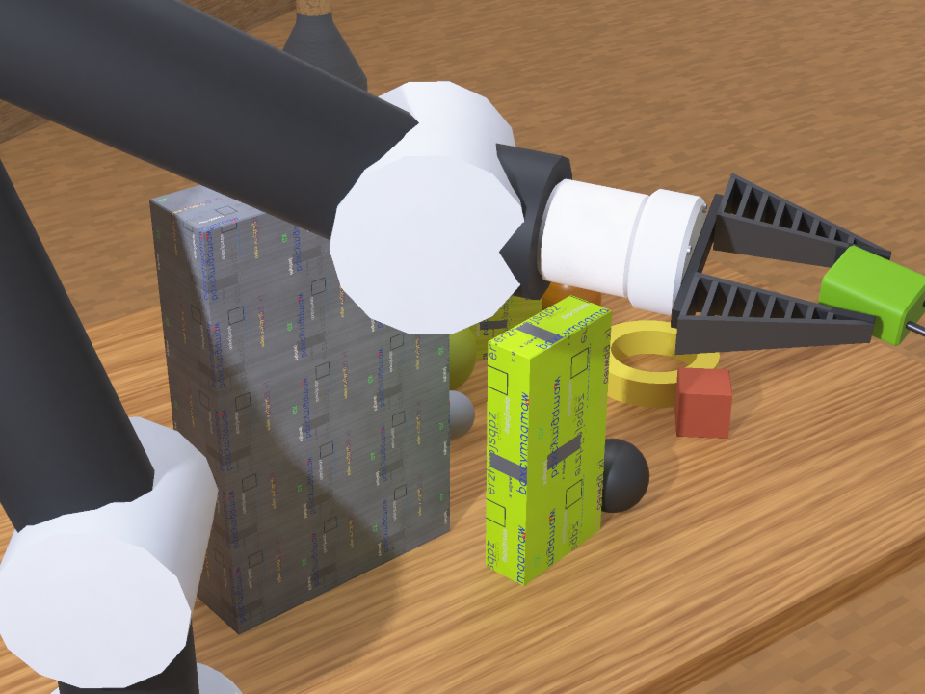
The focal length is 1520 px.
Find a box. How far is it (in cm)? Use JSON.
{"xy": [294, 408], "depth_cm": 99.5}
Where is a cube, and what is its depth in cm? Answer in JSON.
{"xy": [702, 403], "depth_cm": 124.6}
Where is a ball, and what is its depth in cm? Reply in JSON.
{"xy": [622, 476], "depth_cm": 113.4}
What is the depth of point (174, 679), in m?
0.866
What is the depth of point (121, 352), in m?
1.389
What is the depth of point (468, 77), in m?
4.494
